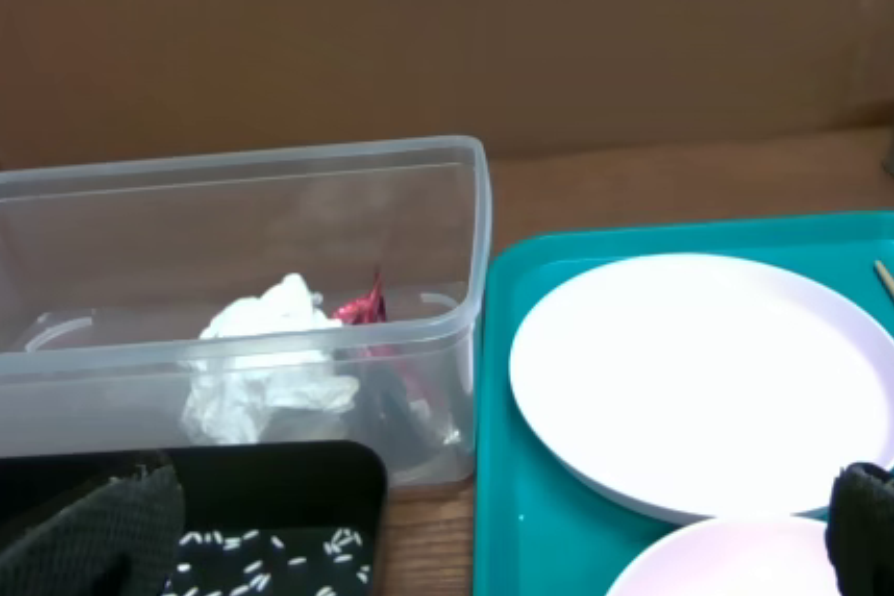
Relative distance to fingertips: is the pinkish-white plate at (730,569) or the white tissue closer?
pinkish-white plate
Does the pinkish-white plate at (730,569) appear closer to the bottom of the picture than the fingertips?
yes
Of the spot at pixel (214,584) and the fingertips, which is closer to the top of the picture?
the fingertips
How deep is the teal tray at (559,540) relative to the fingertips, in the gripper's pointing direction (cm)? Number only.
12.3
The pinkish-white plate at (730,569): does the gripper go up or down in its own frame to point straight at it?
down
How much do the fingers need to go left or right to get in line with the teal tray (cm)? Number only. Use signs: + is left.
-2.1
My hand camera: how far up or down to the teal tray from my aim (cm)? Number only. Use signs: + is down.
15.3
